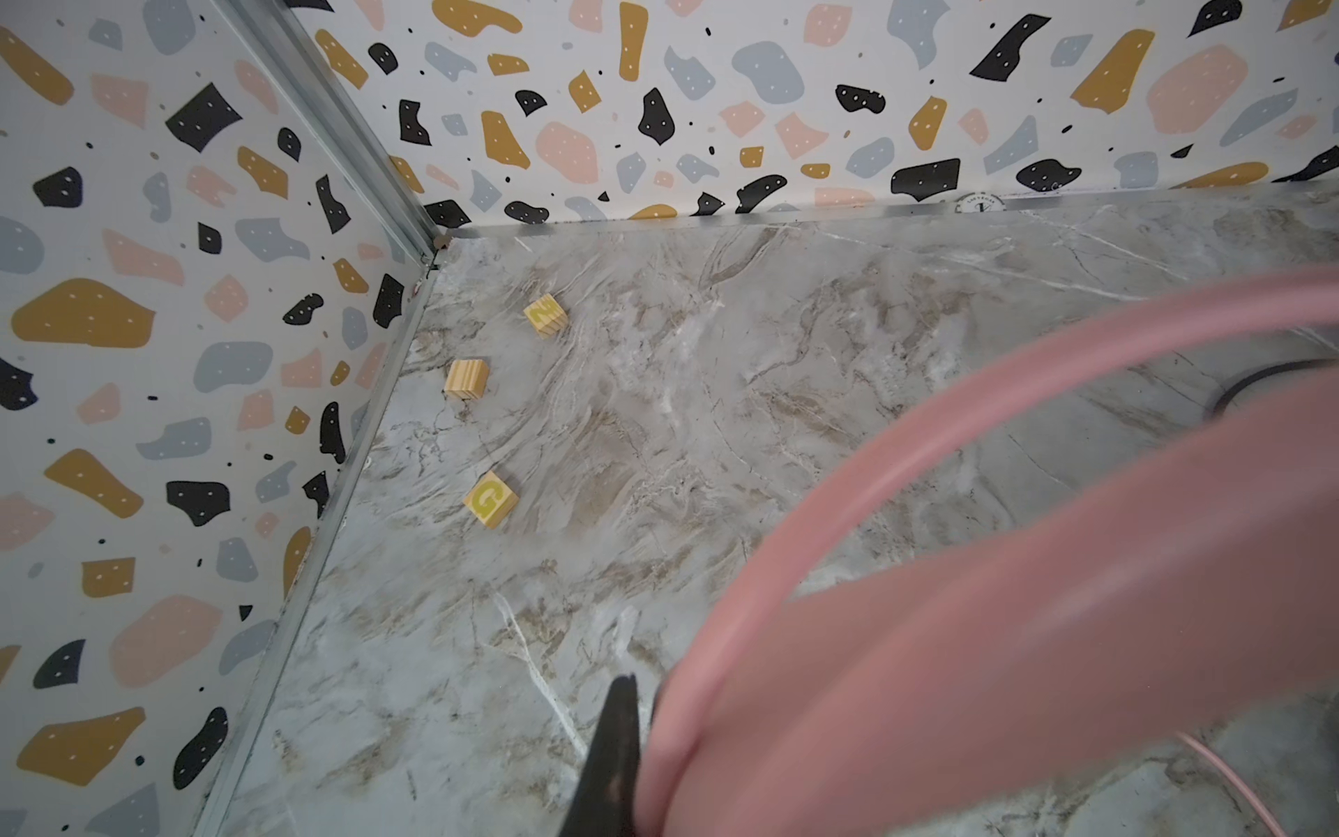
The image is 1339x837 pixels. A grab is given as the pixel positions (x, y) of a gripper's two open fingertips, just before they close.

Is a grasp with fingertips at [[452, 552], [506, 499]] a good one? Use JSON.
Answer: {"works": false, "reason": "finger_hits_object"}

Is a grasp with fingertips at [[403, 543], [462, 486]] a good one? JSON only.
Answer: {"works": false, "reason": "misses"}

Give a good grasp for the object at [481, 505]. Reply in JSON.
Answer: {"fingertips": [[469, 528], [522, 477]]}

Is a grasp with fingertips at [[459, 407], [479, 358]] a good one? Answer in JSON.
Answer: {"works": true}

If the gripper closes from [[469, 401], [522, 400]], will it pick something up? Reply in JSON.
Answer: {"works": false, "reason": "finger_hits_object"}

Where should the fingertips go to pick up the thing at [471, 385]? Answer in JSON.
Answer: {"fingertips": [[439, 381], [504, 378]]}

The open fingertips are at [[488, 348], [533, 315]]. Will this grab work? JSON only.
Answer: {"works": false, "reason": "finger_hits_object"}

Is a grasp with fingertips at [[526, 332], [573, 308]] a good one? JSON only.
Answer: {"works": true}

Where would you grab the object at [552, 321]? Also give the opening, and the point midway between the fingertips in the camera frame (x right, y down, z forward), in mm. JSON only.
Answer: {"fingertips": [[525, 336], [570, 303]], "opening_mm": 50, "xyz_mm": [-105, -104, 435]}

